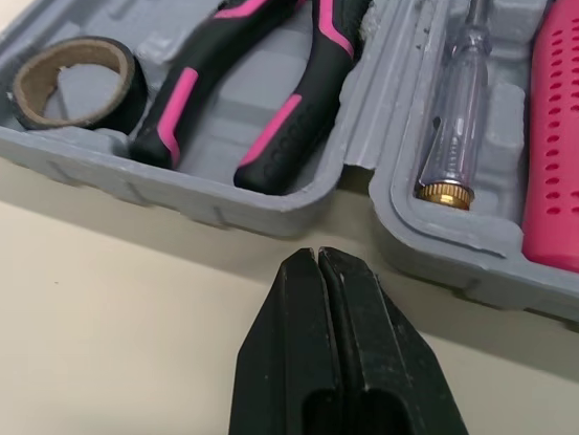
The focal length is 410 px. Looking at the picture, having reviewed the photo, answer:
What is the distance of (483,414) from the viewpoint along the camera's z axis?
8.7 centimetres

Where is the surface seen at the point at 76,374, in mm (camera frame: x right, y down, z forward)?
(-50, 37, 96)

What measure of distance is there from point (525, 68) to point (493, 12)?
0.020 meters

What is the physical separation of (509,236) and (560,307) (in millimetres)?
18

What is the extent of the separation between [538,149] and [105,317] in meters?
0.116

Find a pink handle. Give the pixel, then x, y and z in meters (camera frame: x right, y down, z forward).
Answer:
(574,146), at (0.068, -0.017, 0.099)

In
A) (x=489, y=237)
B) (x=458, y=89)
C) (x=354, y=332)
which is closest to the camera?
(x=354, y=332)

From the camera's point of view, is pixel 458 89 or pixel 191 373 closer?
pixel 191 373

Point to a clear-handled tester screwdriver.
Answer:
[458,113]

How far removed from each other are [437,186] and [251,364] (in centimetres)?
6.1

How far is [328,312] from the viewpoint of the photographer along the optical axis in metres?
0.071

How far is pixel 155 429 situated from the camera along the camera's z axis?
9.0cm

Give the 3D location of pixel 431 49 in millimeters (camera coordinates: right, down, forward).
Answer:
(39, -45, 112)

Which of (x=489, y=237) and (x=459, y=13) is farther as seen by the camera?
(x=459, y=13)

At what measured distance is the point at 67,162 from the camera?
10.4 cm

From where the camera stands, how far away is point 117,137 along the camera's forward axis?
4.36 inches

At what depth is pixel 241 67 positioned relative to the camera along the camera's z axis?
5.24 inches

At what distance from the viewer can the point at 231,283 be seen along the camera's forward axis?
104mm

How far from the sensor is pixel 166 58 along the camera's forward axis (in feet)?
0.409
